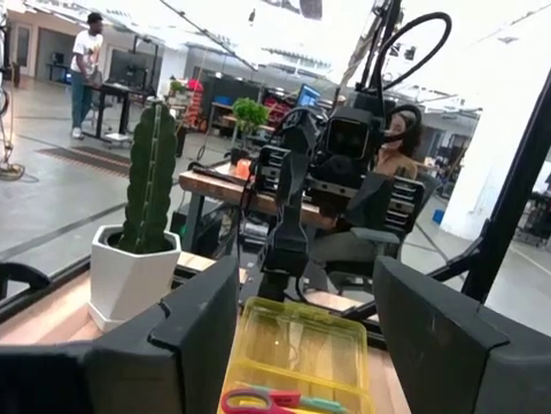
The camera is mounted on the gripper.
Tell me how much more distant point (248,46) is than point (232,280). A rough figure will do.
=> Around 5.2 metres.
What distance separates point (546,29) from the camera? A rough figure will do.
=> Around 4.3 metres.
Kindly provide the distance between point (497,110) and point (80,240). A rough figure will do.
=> Around 5.1 metres.
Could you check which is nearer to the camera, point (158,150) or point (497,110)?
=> Point (158,150).
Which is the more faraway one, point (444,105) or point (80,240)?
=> Point (444,105).
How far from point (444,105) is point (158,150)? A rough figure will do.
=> Around 5.5 metres.
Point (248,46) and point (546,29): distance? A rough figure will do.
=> Around 3.7 metres.
